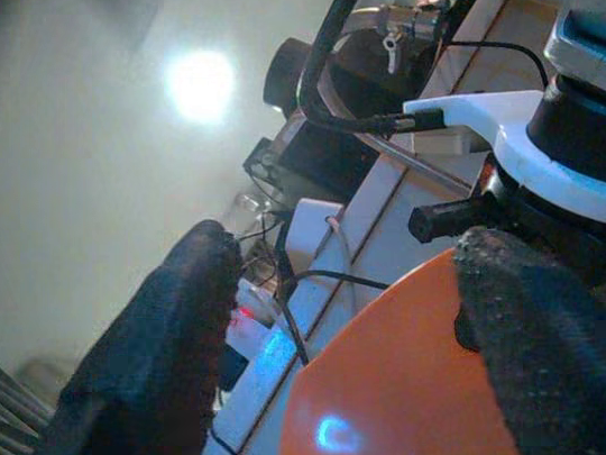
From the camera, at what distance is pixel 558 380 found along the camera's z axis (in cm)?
6.6

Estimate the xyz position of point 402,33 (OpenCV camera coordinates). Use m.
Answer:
(0.076, -0.149, 0.343)

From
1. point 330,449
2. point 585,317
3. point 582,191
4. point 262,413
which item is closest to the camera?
point 585,317

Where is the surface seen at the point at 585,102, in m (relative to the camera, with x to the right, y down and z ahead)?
(0.085, -0.038, 0.134)

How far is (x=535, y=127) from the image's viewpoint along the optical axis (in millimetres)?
151

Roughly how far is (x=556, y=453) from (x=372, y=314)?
0.216m

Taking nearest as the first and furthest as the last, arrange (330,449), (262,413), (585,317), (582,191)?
(585,317) → (582,191) → (330,449) → (262,413)

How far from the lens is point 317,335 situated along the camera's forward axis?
496 millimetres

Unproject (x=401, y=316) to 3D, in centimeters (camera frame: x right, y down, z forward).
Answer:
(5.8, 5.3, 27.0)

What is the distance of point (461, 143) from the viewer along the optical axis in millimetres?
195

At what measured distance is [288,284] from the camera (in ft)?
1.720

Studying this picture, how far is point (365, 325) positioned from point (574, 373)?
0.227m

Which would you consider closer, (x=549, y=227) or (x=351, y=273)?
(x=549, y=227)

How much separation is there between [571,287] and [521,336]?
0.038ft

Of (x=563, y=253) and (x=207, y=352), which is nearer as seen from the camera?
(x=207, y=352)

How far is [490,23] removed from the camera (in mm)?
605

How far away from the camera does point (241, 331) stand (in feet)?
1.822

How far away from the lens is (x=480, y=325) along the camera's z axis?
0.296 ft

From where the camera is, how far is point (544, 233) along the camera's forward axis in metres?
0.154

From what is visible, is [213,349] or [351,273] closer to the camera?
[213,349]

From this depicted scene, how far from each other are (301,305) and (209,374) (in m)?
0.434

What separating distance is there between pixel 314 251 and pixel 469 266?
420 millimetres

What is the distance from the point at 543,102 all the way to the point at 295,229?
1.257ft
